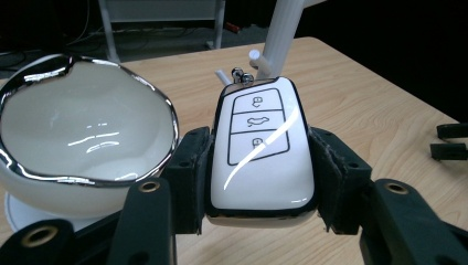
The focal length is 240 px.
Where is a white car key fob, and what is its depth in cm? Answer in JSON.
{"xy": [261, 187], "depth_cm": 8.4}
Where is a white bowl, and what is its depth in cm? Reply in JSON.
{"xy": [89, 133], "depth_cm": 23.2}
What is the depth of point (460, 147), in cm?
32.8
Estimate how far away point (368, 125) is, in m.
0.394
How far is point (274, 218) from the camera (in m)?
0.079
